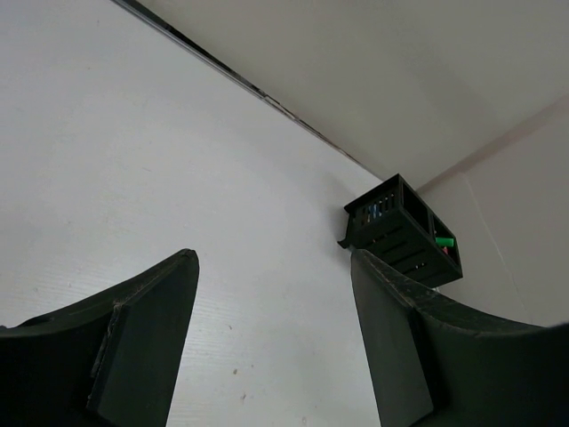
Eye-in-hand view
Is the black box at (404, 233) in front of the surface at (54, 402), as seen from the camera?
no
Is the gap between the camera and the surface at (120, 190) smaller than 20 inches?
yes
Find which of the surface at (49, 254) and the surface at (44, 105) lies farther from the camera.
the surface at (44, 105)
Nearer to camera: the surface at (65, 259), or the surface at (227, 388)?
the surface at (65, 259)
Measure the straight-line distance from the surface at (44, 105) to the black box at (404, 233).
20.2 inches
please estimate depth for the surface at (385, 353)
3.9 inches
